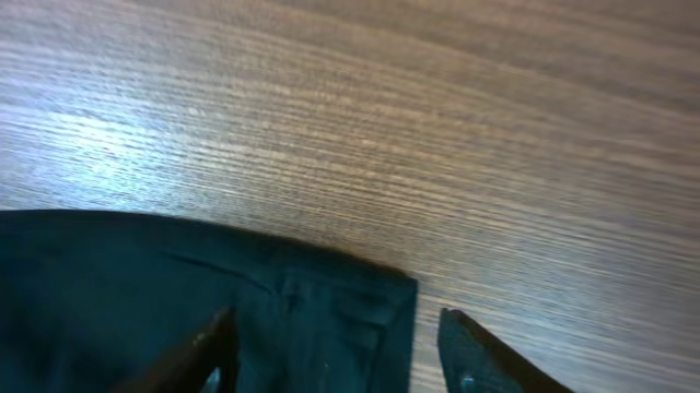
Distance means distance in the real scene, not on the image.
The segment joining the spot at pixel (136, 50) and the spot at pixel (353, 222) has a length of 0.117 meters.
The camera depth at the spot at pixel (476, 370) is 0.072 meters.
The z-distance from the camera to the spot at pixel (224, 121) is 0.146 meters.
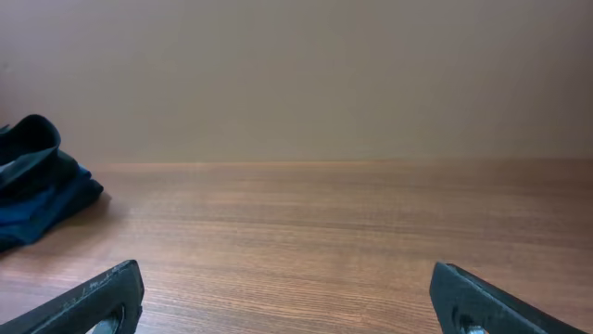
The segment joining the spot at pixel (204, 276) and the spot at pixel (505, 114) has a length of 0.557 meters.
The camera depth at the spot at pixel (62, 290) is 0.371 meters.
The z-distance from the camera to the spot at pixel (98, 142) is 0.763 meters.
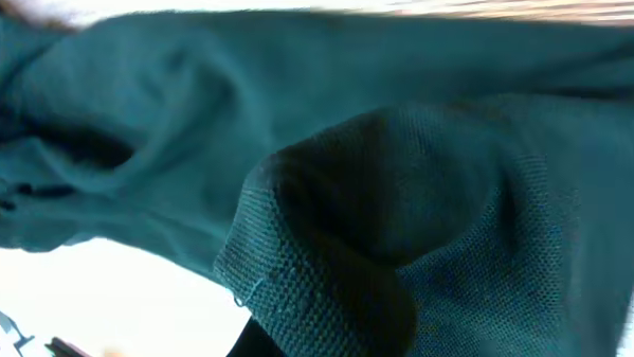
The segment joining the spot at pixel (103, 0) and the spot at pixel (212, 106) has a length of 0.095 meters.
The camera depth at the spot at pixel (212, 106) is 0.160 meters.
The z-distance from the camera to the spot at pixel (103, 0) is 0.182 meters.
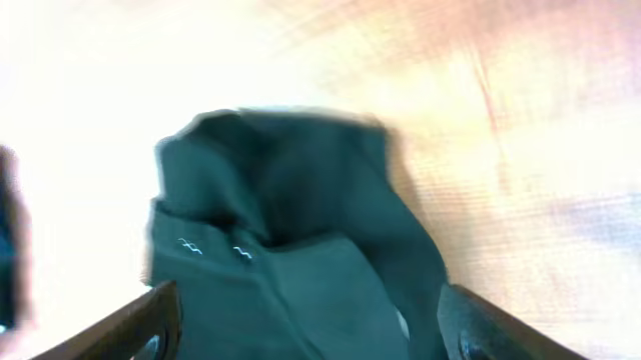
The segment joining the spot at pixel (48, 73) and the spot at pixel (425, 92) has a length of 0.448 meters.
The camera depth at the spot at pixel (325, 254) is 0.203 meters.
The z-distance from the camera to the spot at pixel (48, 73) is 0.396 meters.
